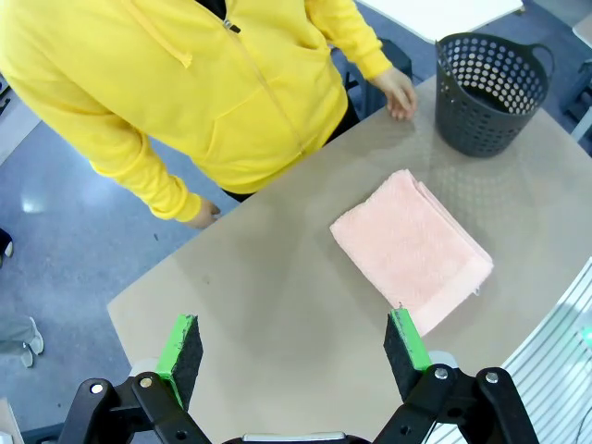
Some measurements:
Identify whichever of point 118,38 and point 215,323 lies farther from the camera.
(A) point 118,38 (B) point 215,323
B
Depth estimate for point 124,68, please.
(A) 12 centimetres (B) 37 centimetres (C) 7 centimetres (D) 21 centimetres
B
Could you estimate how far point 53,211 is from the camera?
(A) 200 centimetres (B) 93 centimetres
A
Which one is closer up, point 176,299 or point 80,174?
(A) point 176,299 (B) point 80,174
A
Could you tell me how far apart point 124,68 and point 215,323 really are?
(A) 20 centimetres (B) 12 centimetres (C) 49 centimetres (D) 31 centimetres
C
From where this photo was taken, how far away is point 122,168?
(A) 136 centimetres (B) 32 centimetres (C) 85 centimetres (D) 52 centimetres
D
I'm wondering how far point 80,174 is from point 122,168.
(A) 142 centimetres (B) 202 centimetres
B
